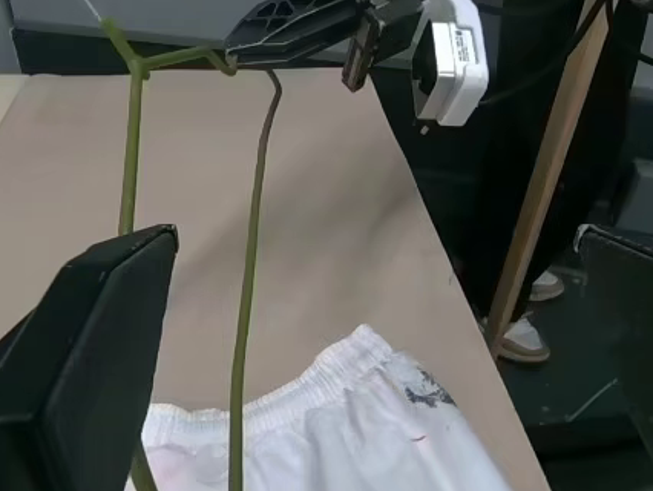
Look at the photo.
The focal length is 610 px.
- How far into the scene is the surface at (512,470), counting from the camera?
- 320 millimetres
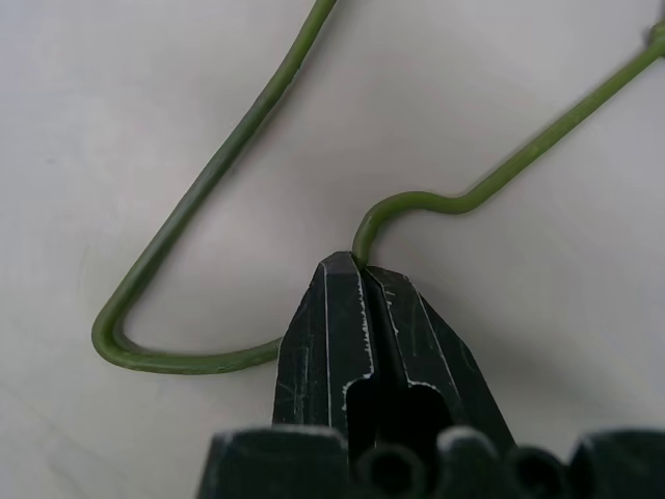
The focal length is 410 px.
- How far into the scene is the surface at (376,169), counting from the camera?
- 102 millimetres
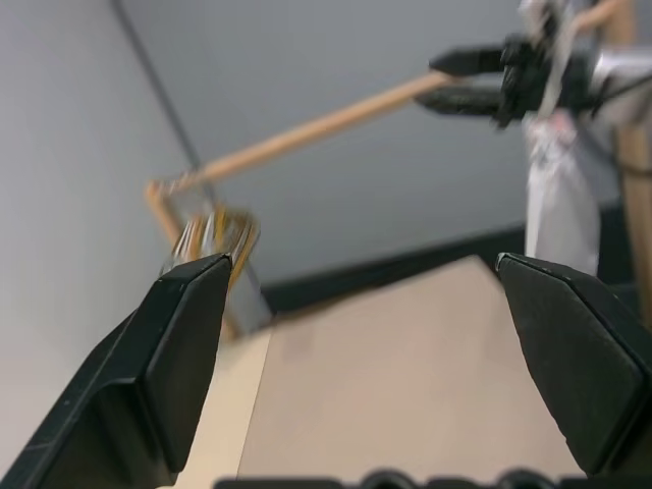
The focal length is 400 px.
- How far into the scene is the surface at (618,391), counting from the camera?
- 63 millimetres
